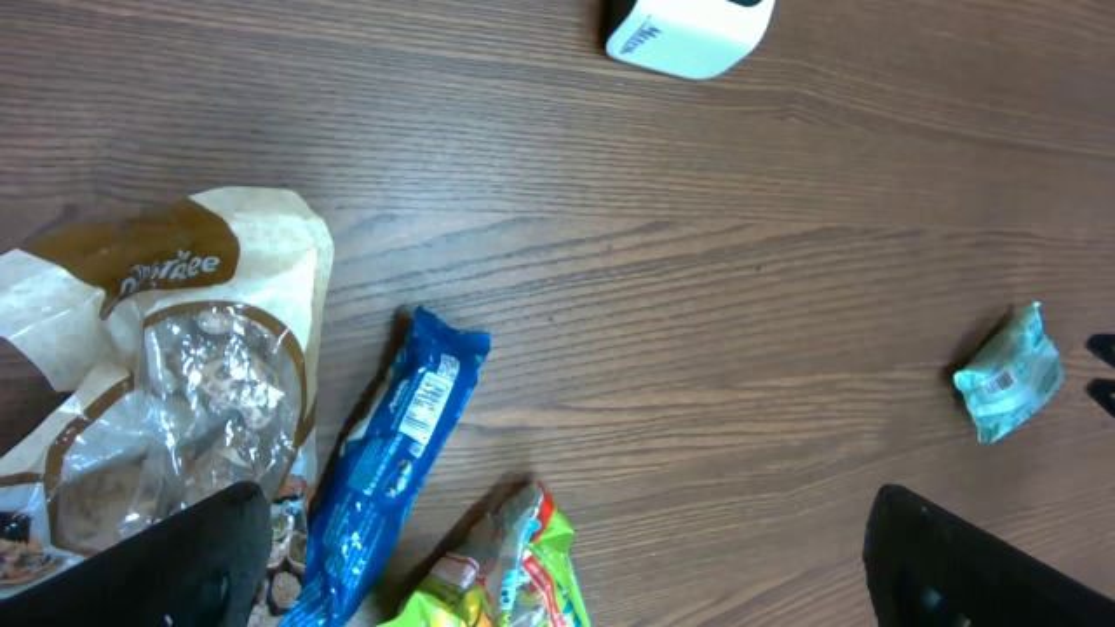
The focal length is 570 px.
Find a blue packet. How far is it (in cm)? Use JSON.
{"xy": [392, 444], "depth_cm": 29.3}
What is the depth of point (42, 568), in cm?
23.6
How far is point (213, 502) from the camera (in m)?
0.08
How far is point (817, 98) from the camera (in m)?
0.44
